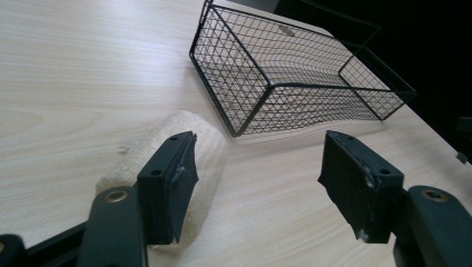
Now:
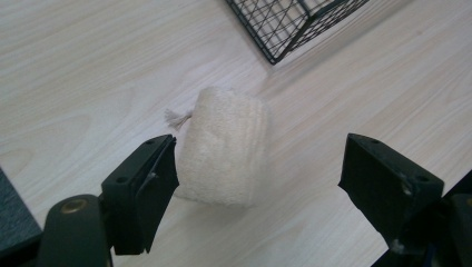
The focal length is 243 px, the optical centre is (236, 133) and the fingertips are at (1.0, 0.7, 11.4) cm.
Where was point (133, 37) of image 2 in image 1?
[121, 83]
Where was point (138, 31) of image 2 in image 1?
[128, 82]
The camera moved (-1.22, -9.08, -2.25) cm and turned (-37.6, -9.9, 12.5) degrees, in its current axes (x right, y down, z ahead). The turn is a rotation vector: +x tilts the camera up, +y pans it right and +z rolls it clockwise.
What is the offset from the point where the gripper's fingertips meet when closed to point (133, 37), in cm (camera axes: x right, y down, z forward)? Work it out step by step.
In image 1: (121, 83)
Lens distortion: small
With the camera's turn undone = (121, 83) rotated by (37.6, 9.9, -12.5) degrees = (103, -92)
Disparity in y = -92 - 37 = -129 px
Pixels from centre = -92 - 133 = -225 px
Depth = (focal length × move down - pixels from centre × move ahead) / disparity = (243 × (-9.08) - (-225) × (-2.25)) / (-129) = (-2206.44 - 506.25) / (-129) = -2712.69 / (-129) = 21.0 cm
Right of the camera ≈ -9.1 cm
Down from the camera ≈ -8.5 cm
From the fingertips = (right, down, depth) - fingertips = (-9.1, -8.5, 21.0) - (1.0, 0.7, 11.4) = (-10.1, -9.2, 9.6) cm
Between the fingers? no
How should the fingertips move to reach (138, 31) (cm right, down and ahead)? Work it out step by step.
In image 1: (128, 82)
Lens distortion: small
With the camera's turn undone = (128, 82) rotated by (37.6, 9.9, -12.5) degrees = (110, -97)
Disparity in y = -97 - 31 = -128 px
Pixels from centre = -97 - 133 = -230 px
Depth = (focal length × move down - pixels from centre × move ahead) / disparity = (243 × (-9.08) - (-230) × (-2.25)) / (-128) = (-2206.44 - 517.5) / (-128) = -2723.94 / (-128) = 21.3 cm
Right of the camera ≈ -8.7 cm
Down from the camera ≈ -9.1 cm
From the fingertips = (right, down, depth) - fingertips = (-8.7, -9.1, 21.3) - (1.0, 0.7, 11.4) = (-9.7, -9.8, 9.9) cm
Between the fingers? no
